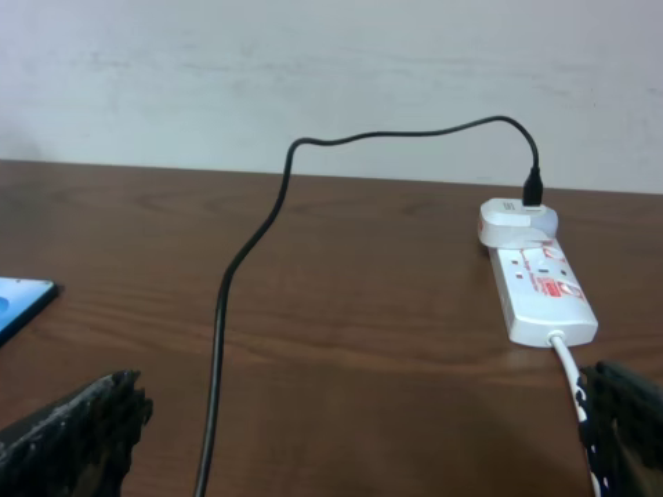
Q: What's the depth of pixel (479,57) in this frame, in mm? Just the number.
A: 522
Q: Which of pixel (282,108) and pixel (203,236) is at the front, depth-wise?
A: pixel (203,236)
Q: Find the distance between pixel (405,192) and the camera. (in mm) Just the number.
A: 573
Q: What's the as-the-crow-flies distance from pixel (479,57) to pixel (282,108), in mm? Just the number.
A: 252
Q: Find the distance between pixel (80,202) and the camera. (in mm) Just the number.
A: 577
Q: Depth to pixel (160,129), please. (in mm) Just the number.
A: 627
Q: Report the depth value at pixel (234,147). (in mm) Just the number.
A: 624
